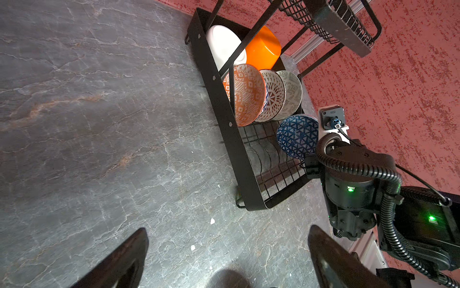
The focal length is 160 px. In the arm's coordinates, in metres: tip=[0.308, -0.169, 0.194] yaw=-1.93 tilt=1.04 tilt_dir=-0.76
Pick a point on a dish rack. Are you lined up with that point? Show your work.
Dish rack: at (224, 112)
Spot straight below the gripper: (155, 232)
Gap right in the image ≈ 0.080 m
Gap up in the image ≈ 0.191 m
Image right, in the arm's axes = (cos(yaw), sin(yaw)) = (cos(-1.93), sin(-1.93)) = (-0.352, -0.936)
Image up, in the arm's axes = (-sin(yaw), cos(yaw)) = (0.936, -0.352)
Move = gap right * image right + gap up * image up = 0.080 * (-0.352, -0.936) + 0.191 * (0.936, -0.352) = (0.151, -0.142) m
New position = tip + move = (0.308, -0.169) + (0.151, -0.142) = (0.459, -0.311) m
Length of the move = sqrt(0.151^2 + (-0.142)^2) = 0.207 m
Lined up (within 0.02 m)? 0.207 >= 0.02, so no
